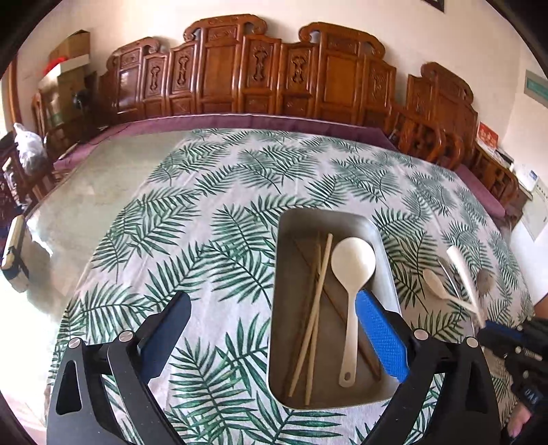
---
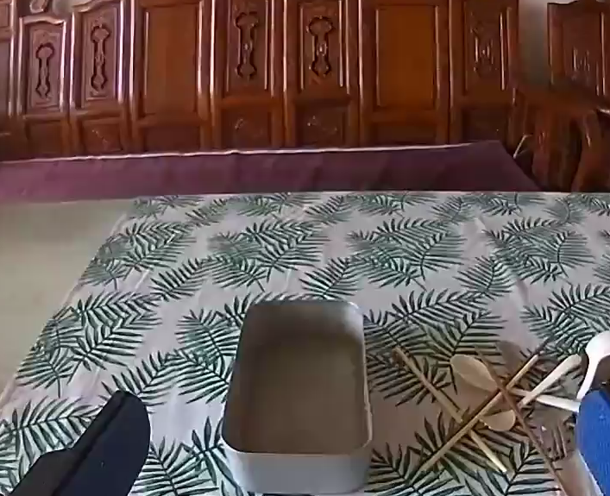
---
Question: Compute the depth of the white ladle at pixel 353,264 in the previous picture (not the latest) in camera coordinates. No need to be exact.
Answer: 237 mm.

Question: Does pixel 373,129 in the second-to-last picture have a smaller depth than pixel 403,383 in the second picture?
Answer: No.

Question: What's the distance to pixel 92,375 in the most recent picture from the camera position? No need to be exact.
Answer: 541 mm.

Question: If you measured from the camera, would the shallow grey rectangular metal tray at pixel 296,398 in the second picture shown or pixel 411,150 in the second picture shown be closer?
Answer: The shallow grey rectangular metal tray at pixel 296,398 in the second picture shown.

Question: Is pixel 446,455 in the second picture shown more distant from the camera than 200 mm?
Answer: Yes.

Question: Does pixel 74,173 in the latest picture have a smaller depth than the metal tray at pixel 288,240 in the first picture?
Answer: No.

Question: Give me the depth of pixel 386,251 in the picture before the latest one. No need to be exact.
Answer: 281 mm.

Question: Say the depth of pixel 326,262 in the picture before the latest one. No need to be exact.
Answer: 245 mm.

